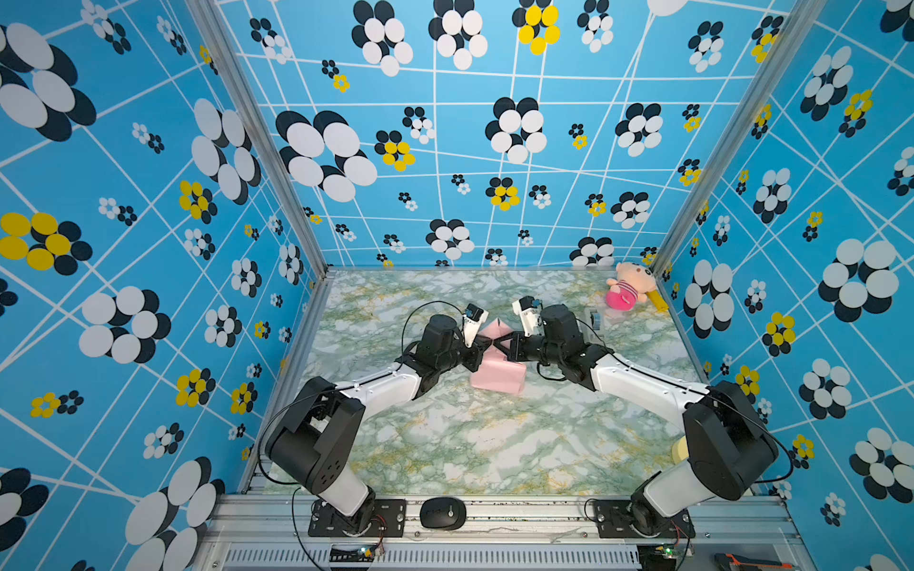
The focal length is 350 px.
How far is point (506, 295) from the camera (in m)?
1.156
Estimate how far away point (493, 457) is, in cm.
83.7
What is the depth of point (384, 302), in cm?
114.4
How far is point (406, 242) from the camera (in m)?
1.199
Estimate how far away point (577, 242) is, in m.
1.193
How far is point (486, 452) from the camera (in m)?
0.842
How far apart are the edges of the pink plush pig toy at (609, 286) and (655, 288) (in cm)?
15.2
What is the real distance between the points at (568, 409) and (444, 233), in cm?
65.8
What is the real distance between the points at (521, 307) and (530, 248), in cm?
46.8
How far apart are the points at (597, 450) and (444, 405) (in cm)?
38.9
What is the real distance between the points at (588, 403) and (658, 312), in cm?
42.0
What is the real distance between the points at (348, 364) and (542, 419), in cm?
55.3
